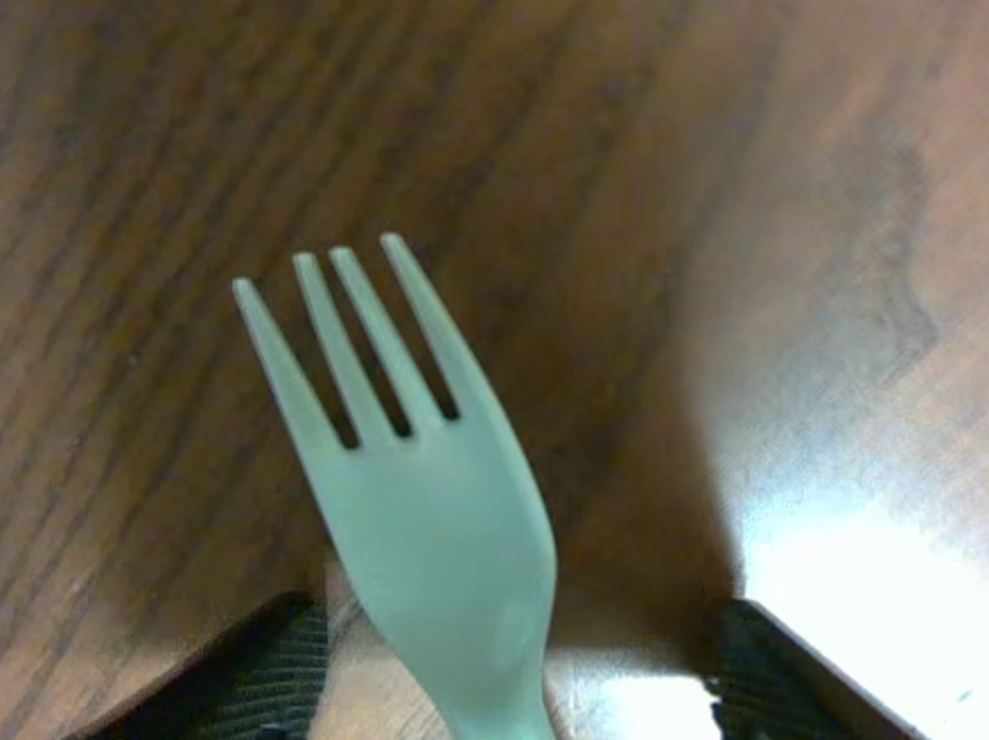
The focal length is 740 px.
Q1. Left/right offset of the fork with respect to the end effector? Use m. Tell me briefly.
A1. 0.010 m to the left to line up with the fork.

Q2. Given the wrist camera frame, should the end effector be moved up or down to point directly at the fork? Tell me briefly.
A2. Up, in the camera frame.

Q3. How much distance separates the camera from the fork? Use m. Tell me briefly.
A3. Close to 0.087 m.

